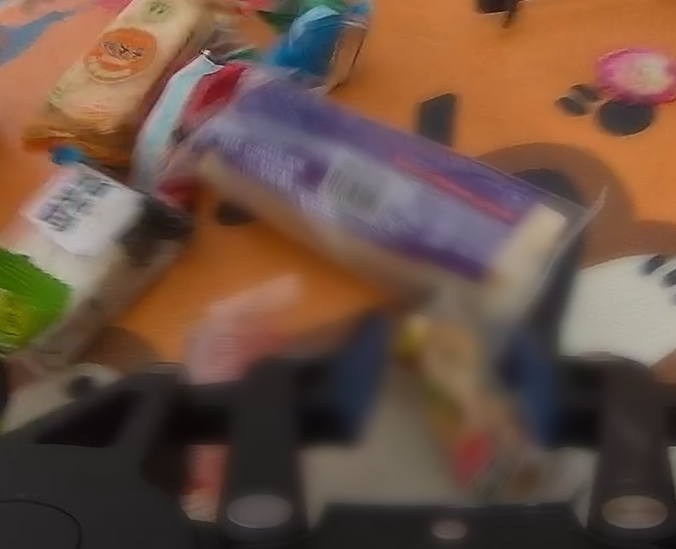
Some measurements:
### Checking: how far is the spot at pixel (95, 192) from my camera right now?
21.0 centimeters.

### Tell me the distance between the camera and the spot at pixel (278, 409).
8.3 centimeters.

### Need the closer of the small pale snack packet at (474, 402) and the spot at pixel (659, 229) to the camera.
The small pale snack packet at (474, 402).

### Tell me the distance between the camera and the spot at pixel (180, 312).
21.0 centimeters.

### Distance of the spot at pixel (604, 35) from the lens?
26.6 centimeters.

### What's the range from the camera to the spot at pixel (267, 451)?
7.3 centimeters.

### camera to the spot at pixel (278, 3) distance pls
29.8 centimeters.

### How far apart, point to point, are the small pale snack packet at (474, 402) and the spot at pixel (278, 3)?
24.2 centimeters.

